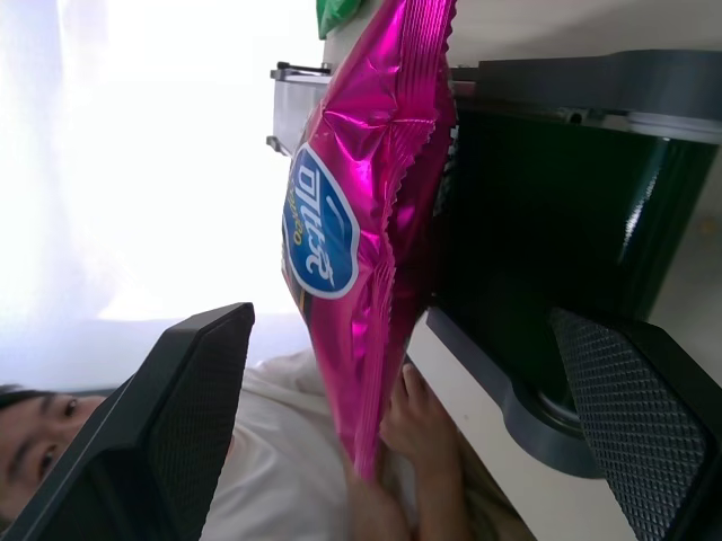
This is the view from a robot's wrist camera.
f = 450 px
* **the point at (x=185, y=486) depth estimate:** 6.6 centimetres
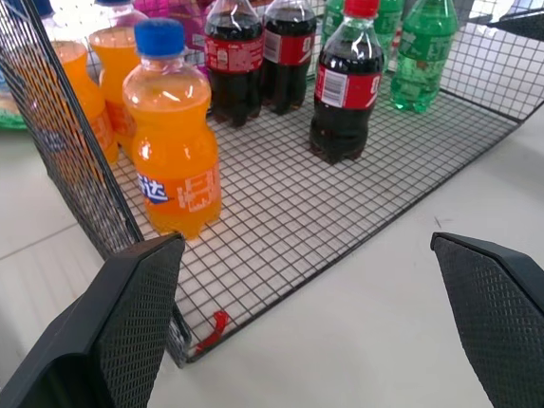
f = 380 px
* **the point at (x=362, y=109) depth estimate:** 34.5 centimetres
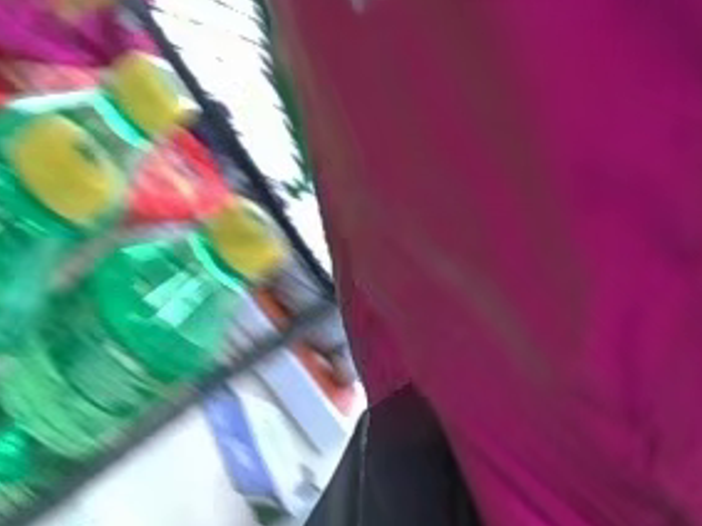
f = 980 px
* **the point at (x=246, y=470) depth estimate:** 59.0 centimetres
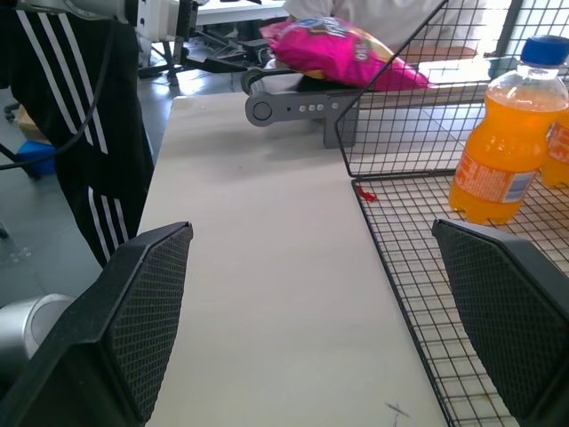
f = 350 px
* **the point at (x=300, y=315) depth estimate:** 26.2 centimetres
